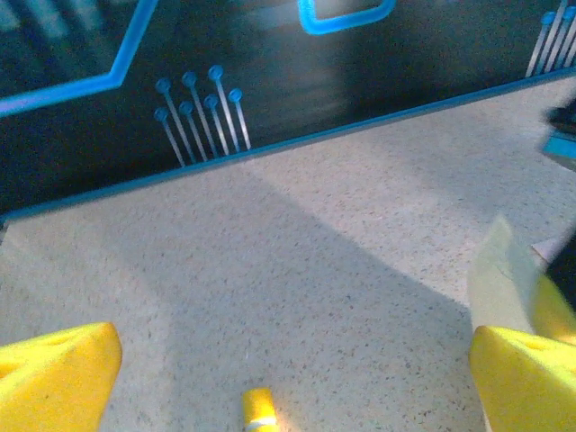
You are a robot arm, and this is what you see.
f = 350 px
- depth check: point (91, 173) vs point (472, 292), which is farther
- point (91, 173)
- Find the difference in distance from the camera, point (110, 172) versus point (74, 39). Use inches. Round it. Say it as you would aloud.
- five inches
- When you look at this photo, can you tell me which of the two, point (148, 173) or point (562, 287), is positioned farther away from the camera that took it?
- point (148, 173)
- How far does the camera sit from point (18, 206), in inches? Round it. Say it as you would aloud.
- twenty-two inches
